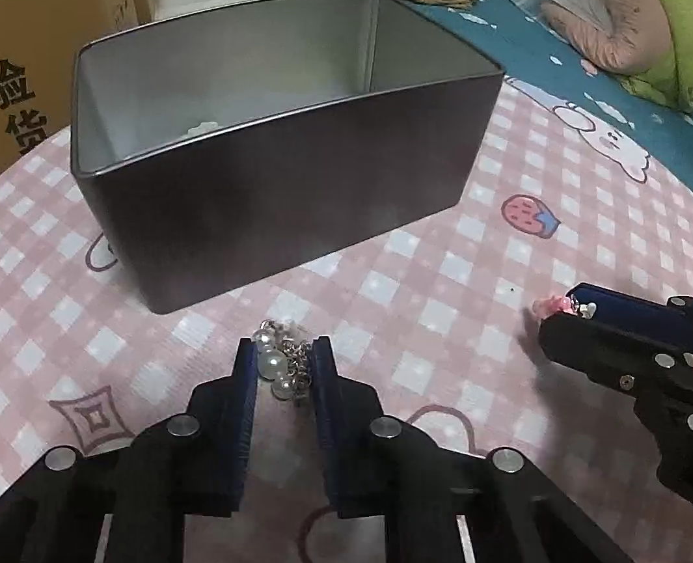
Input: Report the depth value at the cardboard box near [19, 55]. Answer in centimeters. Leave out the unit.
Output: 44.5
Input: Please give distance of the dark metal tin near [285, 197] from the cardboard box near [19, 55]. Answer in centimeters. Leave out the unit.
Output: 73.5
Input: Checking: how far is point [58, 387] from point [390, 361], in centimeters? Leave out the unit.
Output: 11.8
